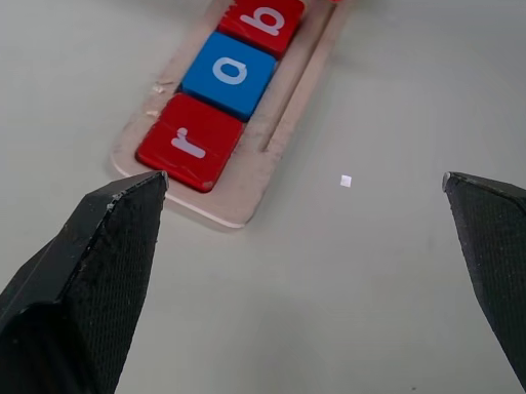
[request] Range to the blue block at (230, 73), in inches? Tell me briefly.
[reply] The blue block at (230, 73) lies at roughly 6.7 inches from the camera.
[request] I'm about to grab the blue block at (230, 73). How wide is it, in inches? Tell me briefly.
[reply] The width across the blue block at (230, 73) works out to 1.2 inches.
